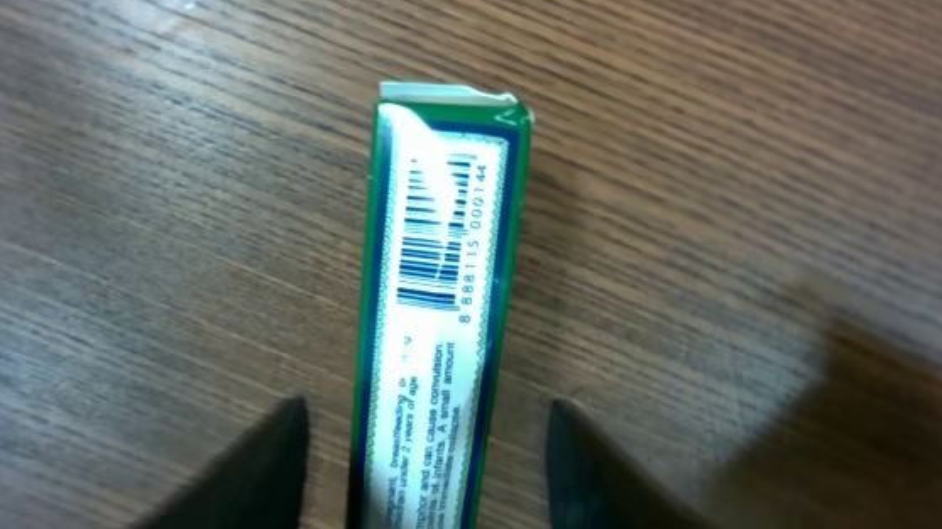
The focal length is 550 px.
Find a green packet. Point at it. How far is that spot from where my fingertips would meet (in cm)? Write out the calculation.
Where the fingertips would meet: at (424, 424), depth ≈ 9.5 cm
Green packet: at (452, 129), depth ≈ 7.7 cm
Ahead = object depth − fingertip depth = 7.7 − 9.5 = -1.8 cm
Right of the fingertips ≈ 0.4 cm
Down from the fingertips ≈ -4.8 cm
Straight-line distance = √(ahead² + right² + down²) = √((-1.8)² + 0.4² + (-4.8)²) = 5.1 cm
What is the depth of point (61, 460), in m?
0.124
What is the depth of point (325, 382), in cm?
12.1
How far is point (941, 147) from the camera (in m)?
0.114
